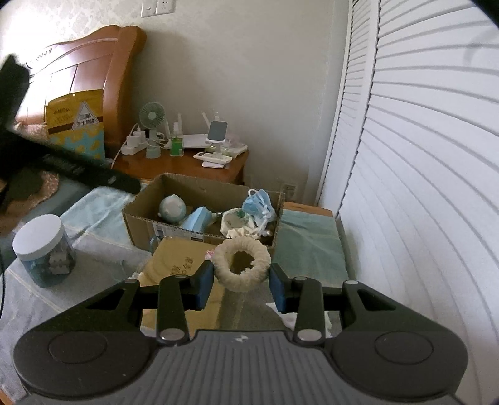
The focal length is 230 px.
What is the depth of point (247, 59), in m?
0.779
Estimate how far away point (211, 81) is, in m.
0.846
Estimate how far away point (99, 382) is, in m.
0.034
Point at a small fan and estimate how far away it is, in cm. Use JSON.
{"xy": [151, 116], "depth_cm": 74.8}
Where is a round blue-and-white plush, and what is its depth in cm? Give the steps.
Position in the image: (172, 207)
Edge pixels: (161, 200), (183, 217)
Apparent size = √((183 − 161)² + (217 − 200)²) = 28 px
True size ≈ 4.6 cm
Depth = focal length × true size ÷ apparent size = 230 × 4.6 ÷ 28 = 37.8 cm
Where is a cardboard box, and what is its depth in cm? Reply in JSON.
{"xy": [219, 197], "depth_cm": 41.0}
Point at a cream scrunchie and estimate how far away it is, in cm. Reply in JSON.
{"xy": [245, 282], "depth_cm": 12.6}
